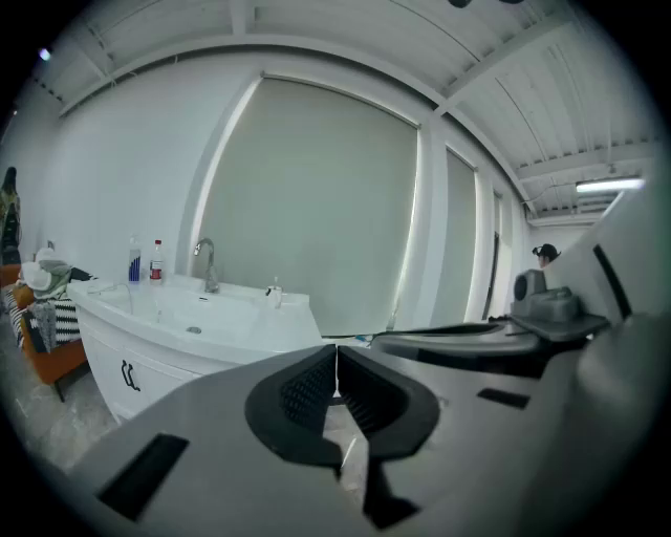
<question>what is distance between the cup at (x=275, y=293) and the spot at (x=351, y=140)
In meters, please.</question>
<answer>1.263 m.</answer>
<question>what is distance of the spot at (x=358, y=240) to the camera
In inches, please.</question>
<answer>44.5 in.</answer>
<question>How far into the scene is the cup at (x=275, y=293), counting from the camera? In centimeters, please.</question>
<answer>68.8 cm.</answer>
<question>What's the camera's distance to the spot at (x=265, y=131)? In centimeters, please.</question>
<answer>86.3 cm.</answer>
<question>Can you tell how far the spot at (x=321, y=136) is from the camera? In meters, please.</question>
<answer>0.986 m.</answer>
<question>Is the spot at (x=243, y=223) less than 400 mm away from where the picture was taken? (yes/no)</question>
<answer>No.</answer>
